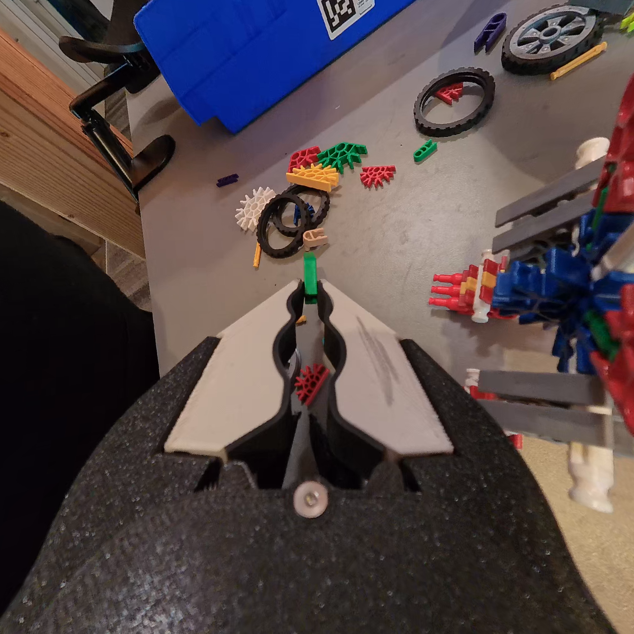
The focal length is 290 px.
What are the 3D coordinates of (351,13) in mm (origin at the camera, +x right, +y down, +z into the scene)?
(27, -242, 228)

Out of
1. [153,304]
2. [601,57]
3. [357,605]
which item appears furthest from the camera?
[153,304]

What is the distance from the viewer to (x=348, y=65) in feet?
0.801

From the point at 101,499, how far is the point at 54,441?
0.145 meters

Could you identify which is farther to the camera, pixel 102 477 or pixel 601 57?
pixel 601 57

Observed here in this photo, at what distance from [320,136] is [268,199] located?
66 millimetres

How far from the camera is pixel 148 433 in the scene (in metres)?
0.066

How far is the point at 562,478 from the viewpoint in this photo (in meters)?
0.109

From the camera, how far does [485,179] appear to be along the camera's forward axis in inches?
6.28

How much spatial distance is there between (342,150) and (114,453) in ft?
0.716

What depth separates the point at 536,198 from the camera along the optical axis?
0.276 ft

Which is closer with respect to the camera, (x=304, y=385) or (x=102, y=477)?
(x=102, y=477)

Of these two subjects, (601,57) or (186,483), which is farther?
(601,57)

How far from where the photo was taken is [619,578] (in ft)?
0.313

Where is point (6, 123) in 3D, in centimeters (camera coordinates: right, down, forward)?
(-51.0, -31.9, 46.4)

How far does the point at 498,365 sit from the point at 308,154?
0.632ft

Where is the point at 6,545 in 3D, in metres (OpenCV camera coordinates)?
(-0.145, 0.106, 0.134)

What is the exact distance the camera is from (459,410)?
0.073 meters

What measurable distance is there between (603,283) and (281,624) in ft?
0.246

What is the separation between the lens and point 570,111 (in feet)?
0.498

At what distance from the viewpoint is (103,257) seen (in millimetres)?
2368

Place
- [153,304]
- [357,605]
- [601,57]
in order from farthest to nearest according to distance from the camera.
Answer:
[153,304]
[601,57]
[357,605]

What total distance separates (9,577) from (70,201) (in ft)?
2.261
